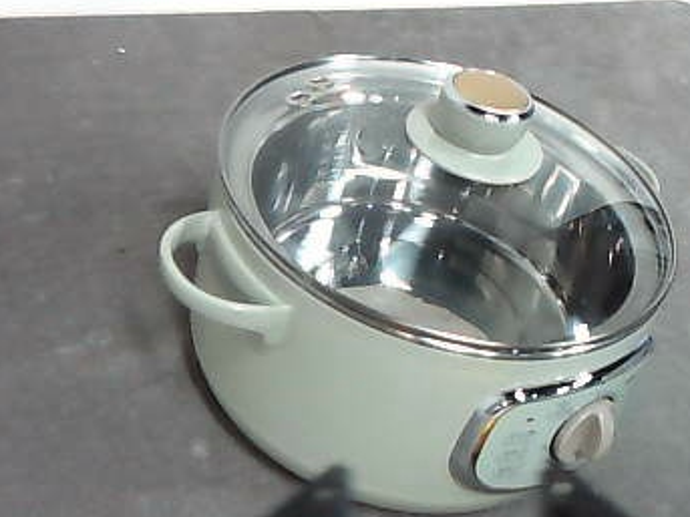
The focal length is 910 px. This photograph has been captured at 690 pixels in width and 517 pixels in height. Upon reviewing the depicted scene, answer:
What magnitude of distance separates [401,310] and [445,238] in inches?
2.10

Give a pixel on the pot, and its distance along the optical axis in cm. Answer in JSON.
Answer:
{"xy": [393, 389], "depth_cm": 39.4}

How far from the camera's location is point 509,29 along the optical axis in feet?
3.146

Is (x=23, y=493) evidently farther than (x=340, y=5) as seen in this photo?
No

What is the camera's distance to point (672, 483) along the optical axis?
1.705 ft

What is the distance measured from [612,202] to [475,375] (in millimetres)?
184

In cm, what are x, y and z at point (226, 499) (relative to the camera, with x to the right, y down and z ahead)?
(-5.9, 12.1, 46.0)

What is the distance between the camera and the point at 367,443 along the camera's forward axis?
0.418 meters

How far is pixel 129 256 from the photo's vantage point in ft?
1.917

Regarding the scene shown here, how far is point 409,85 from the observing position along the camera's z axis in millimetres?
536

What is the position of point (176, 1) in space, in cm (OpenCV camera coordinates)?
(-14.5, -22.3, 83.3)

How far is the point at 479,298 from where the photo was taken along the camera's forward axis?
57.2 centimetres

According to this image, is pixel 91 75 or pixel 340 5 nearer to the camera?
pixel 91 75

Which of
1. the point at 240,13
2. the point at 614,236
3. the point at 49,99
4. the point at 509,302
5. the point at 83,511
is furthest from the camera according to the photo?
the point at 240,13

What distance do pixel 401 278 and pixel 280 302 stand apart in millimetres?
195

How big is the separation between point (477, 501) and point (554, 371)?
0.304 feet

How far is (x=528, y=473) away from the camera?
424 millimetres

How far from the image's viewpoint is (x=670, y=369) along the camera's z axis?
0.597 m
